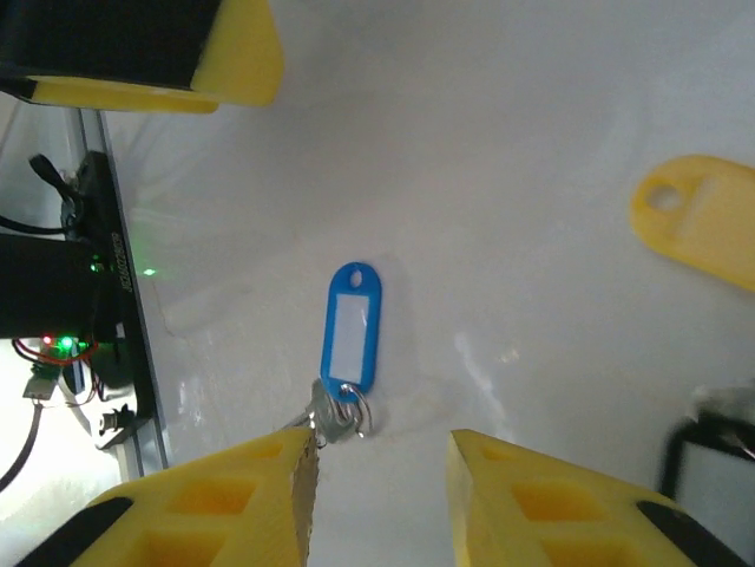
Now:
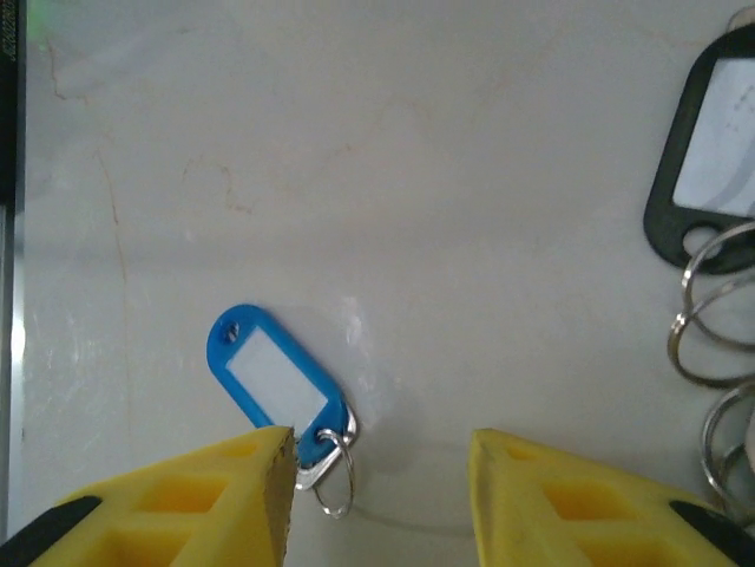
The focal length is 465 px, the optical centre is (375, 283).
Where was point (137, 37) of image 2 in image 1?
[211, 289]
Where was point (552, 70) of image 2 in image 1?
[541, 400]
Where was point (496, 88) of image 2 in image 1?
[496, 407]
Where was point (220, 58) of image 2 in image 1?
[276, 324]
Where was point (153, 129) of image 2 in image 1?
[241, 381]
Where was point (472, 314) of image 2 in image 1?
out of view
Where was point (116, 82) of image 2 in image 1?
[205, 328]
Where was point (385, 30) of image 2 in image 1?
[398, 327]
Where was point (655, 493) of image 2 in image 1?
on the gripper
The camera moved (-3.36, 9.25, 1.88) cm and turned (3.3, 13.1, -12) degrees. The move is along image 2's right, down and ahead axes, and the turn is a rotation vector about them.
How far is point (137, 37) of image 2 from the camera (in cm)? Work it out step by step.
Match in image 1: (211, 289)
Lens distortion: small
Corrected for the turn = (211, 289) rotated by (-3.3, -13.1, 12) degrees = (79, 268)
Parallax in y = 268 - 37 = 231 px
Pixels from centre = 268 - 283 = -15 px
Depth = (focal length * move down - pixels from centre * move ahead) / parallax = (465 * 9.25 - (-15) * 1.88) / 231 = (4301.25 - (-28.2)) / 231 = 4329.45 / 231 = 18.7 cm
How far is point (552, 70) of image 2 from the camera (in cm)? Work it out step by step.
Match in image 1: (541, 400)
Lens distortion: small
Corrected for the turn = (541, 400) rotated by (-3.3, -13.1, 12) degrees = (402, 443)
Parallax in y = 443 - 70 = 373 px
Pixels from centre = 443 - 283 = 160 px
Depth = (focal length * move down - pixels from centre * move ahead) / parallax = (465 * 9.25 - 160 * 1.88) / 373 = (4301.25 - 300.8) / 373 = 4000.45 / 373 = 10.7 cm
